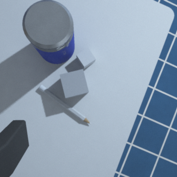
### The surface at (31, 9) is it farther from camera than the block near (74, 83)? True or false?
False.

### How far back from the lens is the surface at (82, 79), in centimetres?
~35.9 centimetres.

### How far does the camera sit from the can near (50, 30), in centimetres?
~27.9 centimetres.

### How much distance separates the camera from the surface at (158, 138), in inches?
~15.8 inches.

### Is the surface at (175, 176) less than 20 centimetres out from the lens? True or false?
False.

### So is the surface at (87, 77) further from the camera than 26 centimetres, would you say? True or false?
True.

